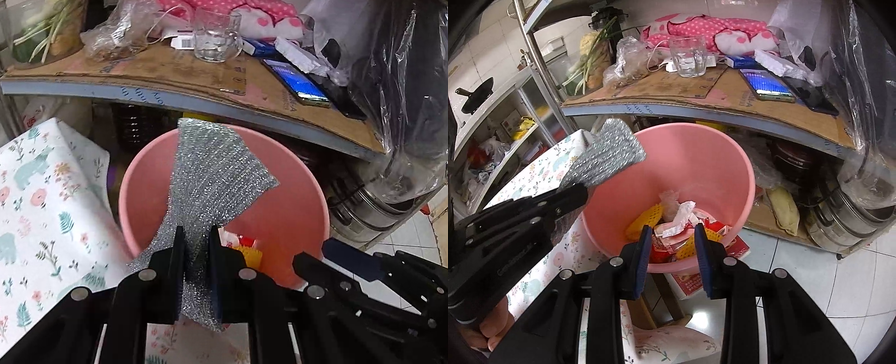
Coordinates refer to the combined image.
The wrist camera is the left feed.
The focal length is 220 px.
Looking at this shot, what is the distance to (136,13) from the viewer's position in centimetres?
25.3

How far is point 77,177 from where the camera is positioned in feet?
0.666

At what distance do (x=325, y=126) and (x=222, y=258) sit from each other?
0.295 m

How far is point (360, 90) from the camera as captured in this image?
0.365 metres

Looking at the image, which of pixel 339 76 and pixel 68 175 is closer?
pixel 68 175

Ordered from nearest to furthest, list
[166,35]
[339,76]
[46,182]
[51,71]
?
1. [46,182]
2. [51,71]
3. [166,35]
4. [339,76]

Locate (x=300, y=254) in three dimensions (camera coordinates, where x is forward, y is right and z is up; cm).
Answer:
(14.5, 5.5, -5.1)

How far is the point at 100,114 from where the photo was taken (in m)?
0.647

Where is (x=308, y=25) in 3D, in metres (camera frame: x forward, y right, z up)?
(0.401, 0.213, 0.364)

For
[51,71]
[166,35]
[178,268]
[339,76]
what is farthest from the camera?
[339,76]

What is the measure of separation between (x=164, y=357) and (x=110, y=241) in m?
0.108

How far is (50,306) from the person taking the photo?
0.123 m

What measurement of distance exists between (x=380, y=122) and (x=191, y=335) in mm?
438

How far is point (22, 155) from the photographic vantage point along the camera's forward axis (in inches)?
7.62

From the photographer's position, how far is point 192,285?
0.115 metres

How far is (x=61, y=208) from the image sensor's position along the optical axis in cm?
17.4

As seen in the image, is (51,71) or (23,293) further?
(51,71)

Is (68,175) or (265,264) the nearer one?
(68,175)

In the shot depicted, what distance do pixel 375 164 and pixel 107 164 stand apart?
0.496m

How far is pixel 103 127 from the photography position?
679mm

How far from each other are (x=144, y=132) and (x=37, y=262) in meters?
0.587

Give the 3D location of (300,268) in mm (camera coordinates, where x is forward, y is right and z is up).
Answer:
(141, 54, -60)

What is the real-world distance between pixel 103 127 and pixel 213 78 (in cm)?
55.2
